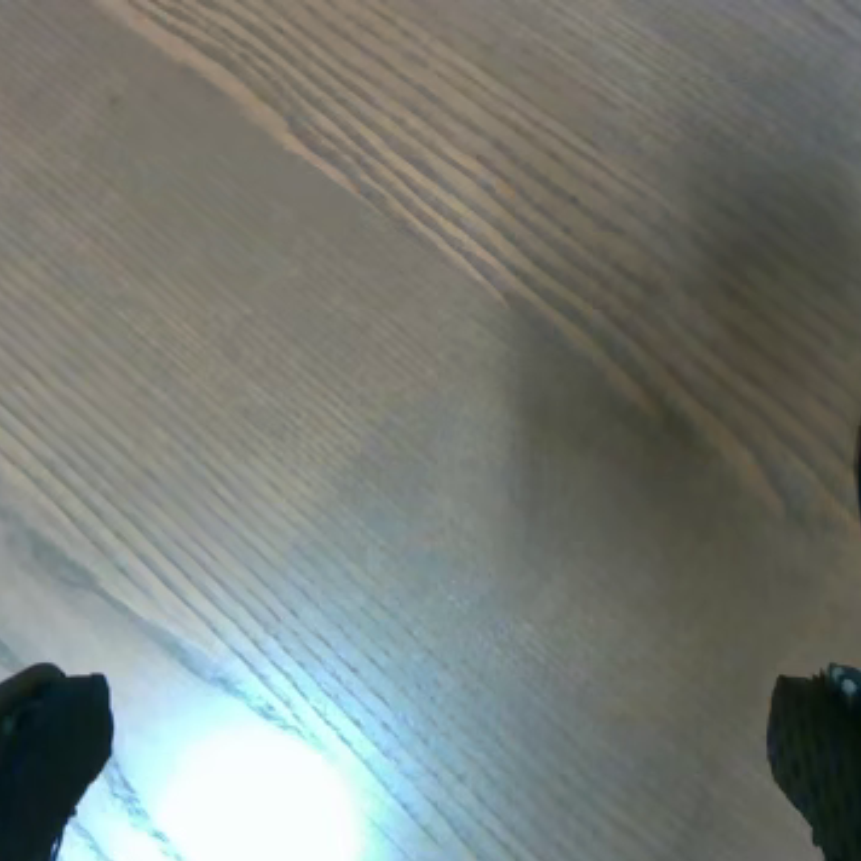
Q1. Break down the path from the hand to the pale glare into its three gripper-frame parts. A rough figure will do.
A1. 7 centimeters left, 18 centimeters down, 13 centimeters forward

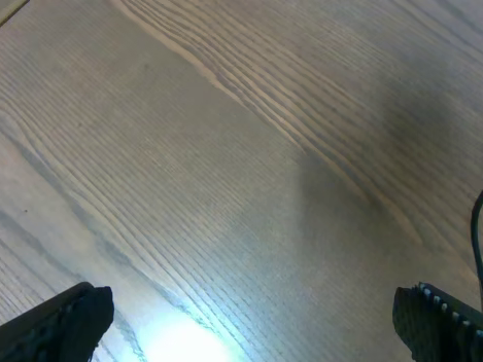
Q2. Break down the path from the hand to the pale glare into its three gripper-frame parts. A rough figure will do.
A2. 6 centimeters left, 19 centimeters down, 13 centimeters forward

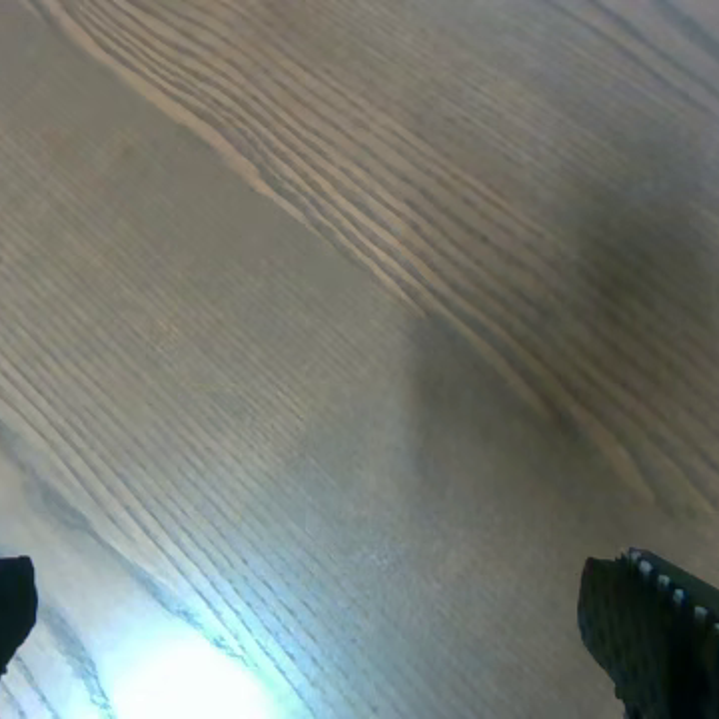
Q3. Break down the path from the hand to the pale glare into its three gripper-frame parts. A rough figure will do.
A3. 6 centimeters left, 19 centimeters down, 13 centimeters forward

